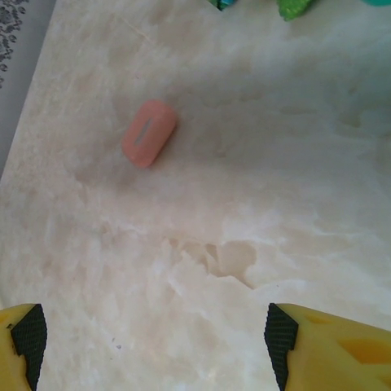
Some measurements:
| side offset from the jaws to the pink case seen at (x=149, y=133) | left: 0.4 cm |
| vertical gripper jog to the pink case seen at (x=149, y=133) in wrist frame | up: 0.4 cm |
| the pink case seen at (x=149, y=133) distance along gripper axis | 20.2 cm |
